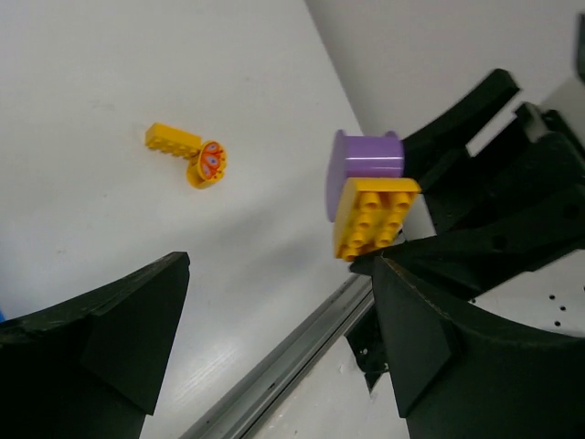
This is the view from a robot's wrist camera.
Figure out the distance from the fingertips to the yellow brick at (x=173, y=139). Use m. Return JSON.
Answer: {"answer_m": 0.355}
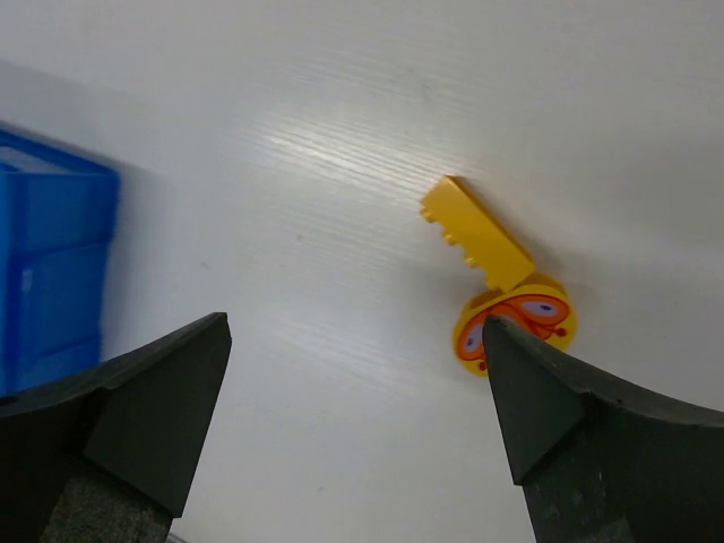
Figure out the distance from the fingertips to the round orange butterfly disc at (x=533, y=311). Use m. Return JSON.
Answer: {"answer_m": 0.110}
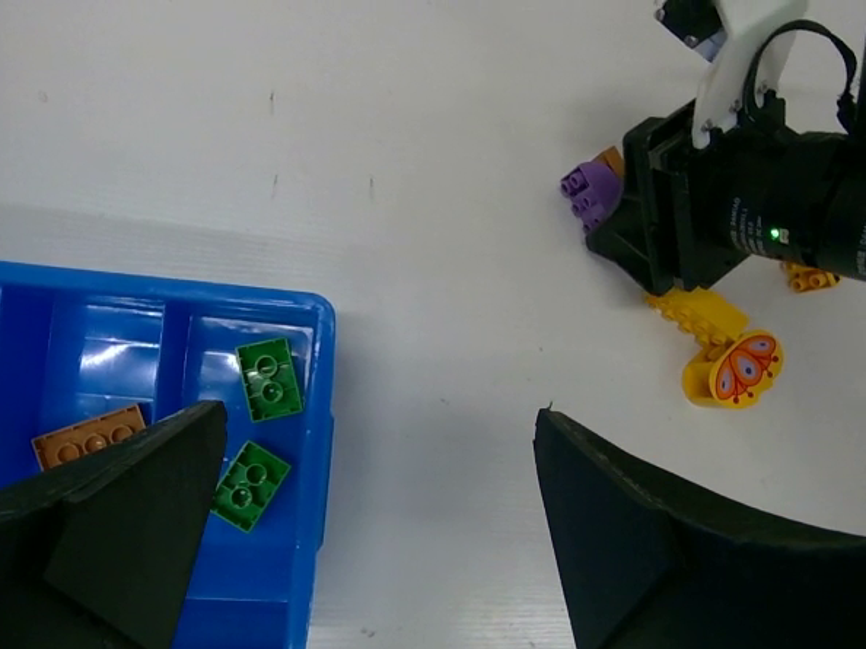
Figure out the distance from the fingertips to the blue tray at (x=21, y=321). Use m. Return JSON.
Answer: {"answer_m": 0.261}
